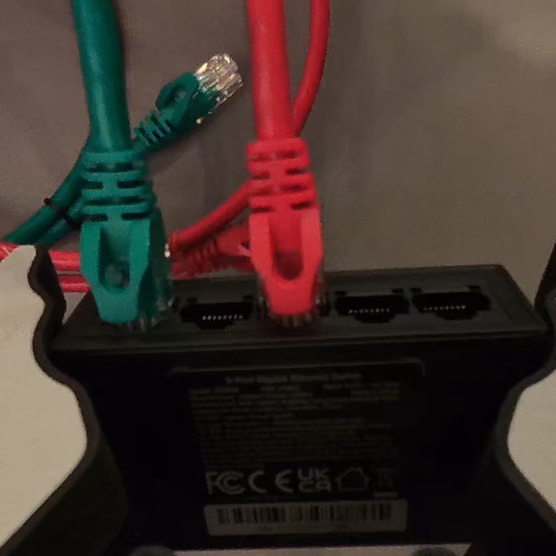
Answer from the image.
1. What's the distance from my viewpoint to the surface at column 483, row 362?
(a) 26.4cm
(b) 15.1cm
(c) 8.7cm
c
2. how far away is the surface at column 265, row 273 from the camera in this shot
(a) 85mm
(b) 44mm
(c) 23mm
a
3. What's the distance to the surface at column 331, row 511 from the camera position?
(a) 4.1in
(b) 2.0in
a
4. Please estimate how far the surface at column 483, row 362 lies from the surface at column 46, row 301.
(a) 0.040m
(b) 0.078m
b
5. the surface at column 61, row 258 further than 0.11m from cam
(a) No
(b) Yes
b
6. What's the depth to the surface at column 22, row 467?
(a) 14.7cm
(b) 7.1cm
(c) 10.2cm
b
